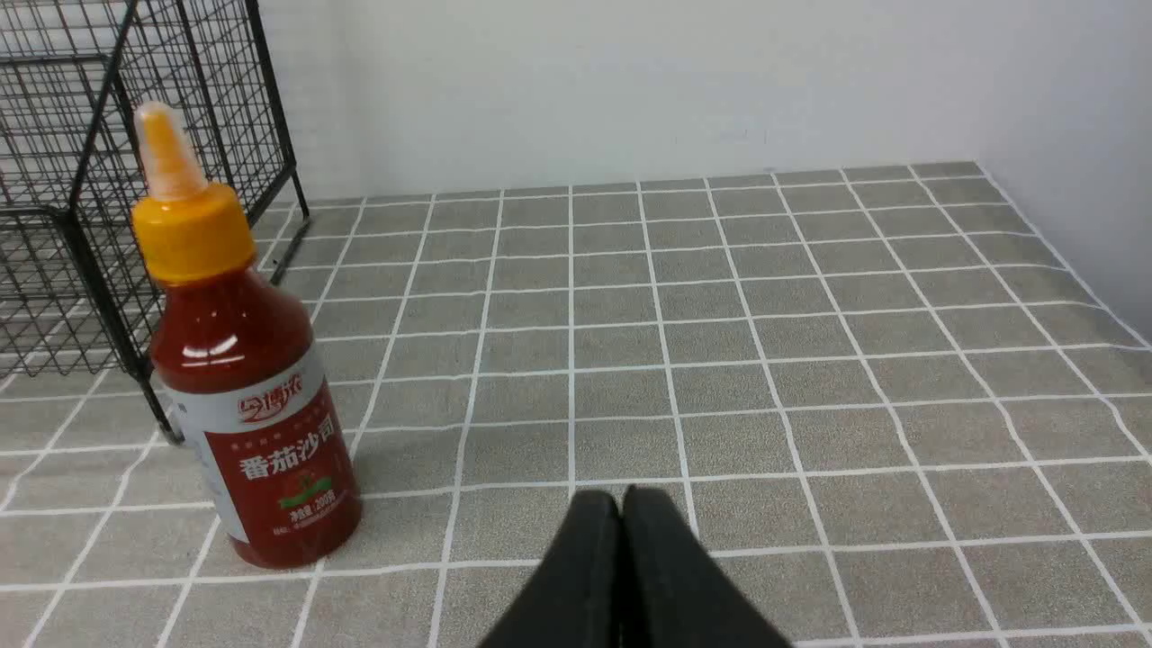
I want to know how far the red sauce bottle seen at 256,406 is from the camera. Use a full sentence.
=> The red sauce bottle seen at 256,406 has a depth from the camera of 27.5 cm.
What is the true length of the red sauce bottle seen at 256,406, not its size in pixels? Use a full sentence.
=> The longest measurement of the red sauce bottle seen at 256,406 is around 17.6 cm.
